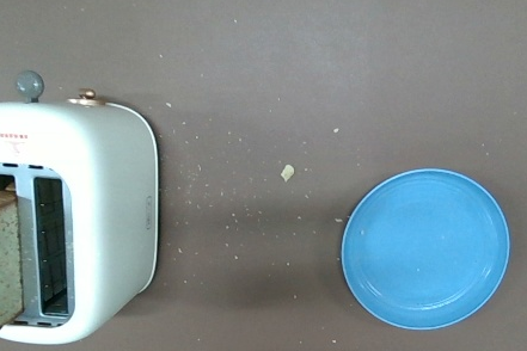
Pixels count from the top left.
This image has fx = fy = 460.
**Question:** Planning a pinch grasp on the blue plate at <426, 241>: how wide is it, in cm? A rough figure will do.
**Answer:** 20 centimetres.

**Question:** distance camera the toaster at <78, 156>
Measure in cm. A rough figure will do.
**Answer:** 39 centimetres.

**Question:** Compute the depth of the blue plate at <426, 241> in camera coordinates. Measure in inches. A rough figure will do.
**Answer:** 22 inches.

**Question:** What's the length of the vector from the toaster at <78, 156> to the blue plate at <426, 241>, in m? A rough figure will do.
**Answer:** 0.39 metres.

